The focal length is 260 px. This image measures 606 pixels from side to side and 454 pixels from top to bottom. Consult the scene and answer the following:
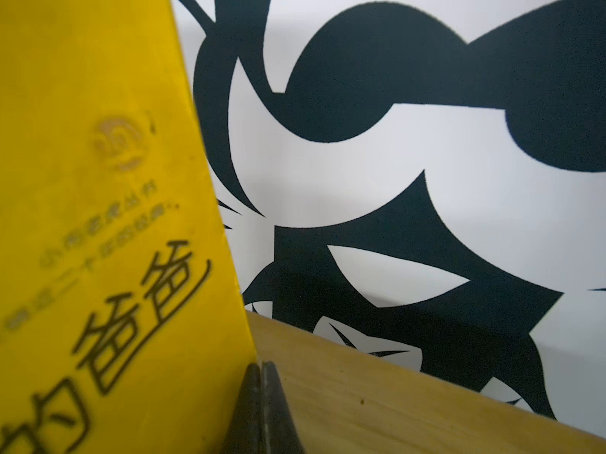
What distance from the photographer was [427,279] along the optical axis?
0.819ft

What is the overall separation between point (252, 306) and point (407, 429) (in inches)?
10.36

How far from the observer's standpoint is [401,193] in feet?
0.708

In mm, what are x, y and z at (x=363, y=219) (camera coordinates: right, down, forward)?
(51, -6, 237)

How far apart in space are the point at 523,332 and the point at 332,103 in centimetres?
24.4

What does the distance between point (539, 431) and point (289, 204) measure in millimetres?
196

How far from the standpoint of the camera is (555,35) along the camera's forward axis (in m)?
0.153

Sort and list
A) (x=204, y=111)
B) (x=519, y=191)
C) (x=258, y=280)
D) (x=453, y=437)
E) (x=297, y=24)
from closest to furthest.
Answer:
(x=453, y=437) < (x=297, y=24) < (x=519, y=191) < (x=204, y=111) < (x=258, y=280)

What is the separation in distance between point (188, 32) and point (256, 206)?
0.481ft

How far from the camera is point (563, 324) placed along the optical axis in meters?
0.237

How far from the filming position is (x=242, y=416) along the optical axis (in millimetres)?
67

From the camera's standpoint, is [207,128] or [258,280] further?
[258,280]

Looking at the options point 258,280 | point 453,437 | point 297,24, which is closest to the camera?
point 453,437

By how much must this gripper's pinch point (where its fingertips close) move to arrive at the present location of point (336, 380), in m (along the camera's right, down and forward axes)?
(0.029, 0.012, 0.023)

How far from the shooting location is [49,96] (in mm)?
40

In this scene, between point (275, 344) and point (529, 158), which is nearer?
point (275, 344)

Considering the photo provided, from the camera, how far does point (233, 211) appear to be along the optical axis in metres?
0.271

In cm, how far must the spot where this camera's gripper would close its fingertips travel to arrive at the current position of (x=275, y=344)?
3.2

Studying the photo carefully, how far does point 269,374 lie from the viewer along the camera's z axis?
0.083 metres

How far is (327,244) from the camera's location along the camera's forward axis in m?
0.260

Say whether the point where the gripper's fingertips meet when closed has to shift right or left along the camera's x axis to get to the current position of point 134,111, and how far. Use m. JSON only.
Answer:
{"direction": "left", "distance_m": 0.022}

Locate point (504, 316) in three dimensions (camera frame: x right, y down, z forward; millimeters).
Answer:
(170, 73, 248)

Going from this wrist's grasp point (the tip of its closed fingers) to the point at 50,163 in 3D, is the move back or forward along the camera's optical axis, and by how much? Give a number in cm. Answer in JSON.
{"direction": "back", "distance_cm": 5.1}

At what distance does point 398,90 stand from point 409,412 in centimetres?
17.1

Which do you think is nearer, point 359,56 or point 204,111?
point 359,56

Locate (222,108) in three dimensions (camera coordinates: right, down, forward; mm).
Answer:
(-72, -97, 215)

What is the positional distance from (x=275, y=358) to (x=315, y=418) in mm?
28
